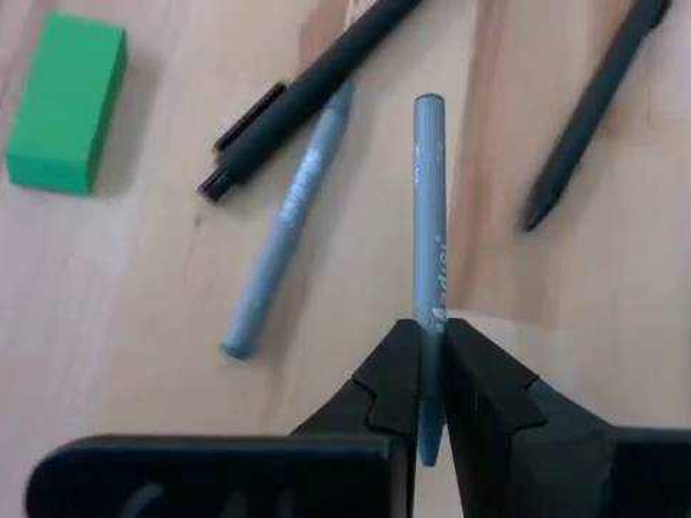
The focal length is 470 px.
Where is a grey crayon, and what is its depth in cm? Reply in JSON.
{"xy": [429, 216], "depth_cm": 10.6}
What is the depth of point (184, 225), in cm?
13.0
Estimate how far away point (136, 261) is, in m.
0.12
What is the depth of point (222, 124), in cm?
13.7
